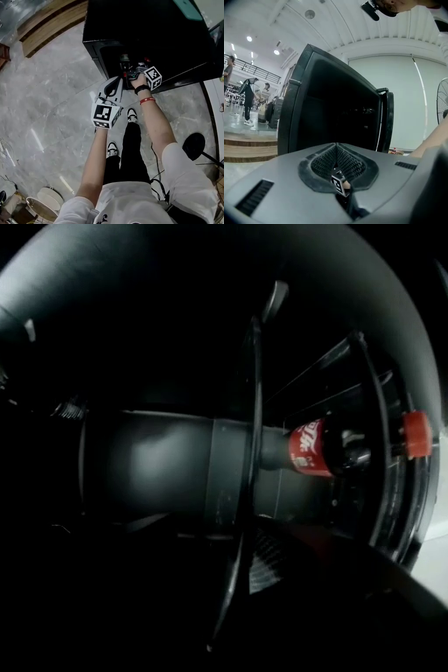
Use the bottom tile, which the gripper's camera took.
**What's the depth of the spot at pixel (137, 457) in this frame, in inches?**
approximately 10.1 in

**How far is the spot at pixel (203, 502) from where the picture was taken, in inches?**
approximately 11.0 in

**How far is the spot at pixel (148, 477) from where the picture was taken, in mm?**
approximately 260 mm

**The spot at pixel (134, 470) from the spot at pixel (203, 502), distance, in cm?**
approximately 17.1 cm

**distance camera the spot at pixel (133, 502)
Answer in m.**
approximately 0.249 m

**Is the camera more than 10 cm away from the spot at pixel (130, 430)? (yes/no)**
yes

